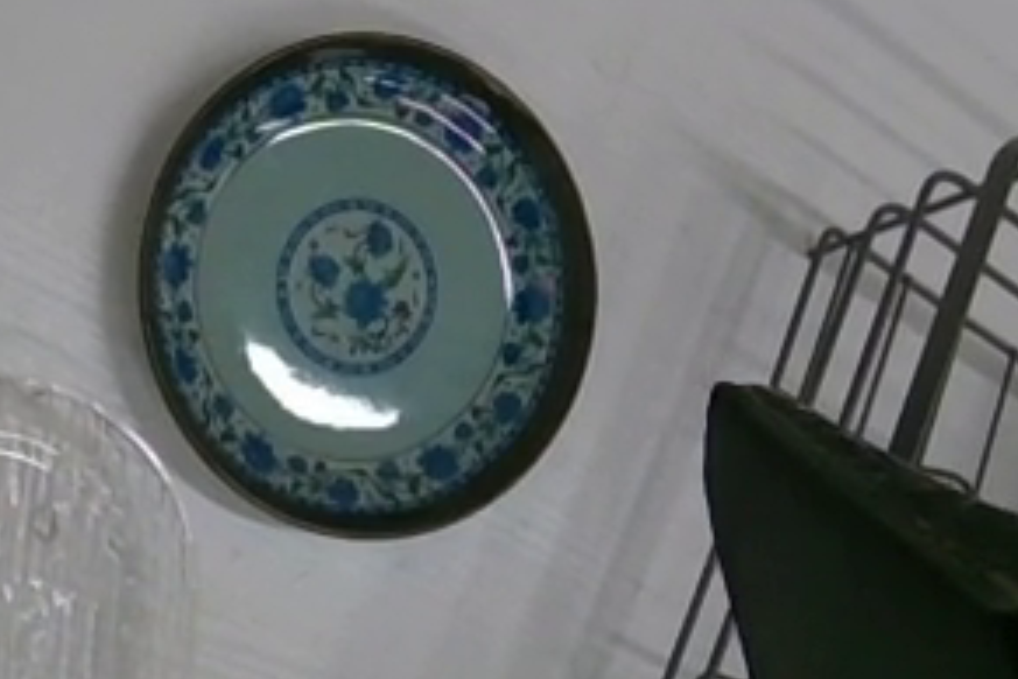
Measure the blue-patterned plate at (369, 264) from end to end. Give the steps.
Physical size ≈ 14.9 cm
Edge pixels: (367, 36), (367, 533)
Apparent size = 533 − 36 = 497 px
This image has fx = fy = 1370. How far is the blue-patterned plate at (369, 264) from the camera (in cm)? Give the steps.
Distance = focal length × physical size ÷ apparent size = 1370 × 14.9 ÷ 497 = 41.1 cm
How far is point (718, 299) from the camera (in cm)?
47.7
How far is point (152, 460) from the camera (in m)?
0.390
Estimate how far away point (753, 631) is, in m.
0.129
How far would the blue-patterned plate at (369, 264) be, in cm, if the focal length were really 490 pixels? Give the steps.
Distance = focal length × physical size ÷ apparent size = 490 × 14.9 ÷ 497 = 14.7 cm
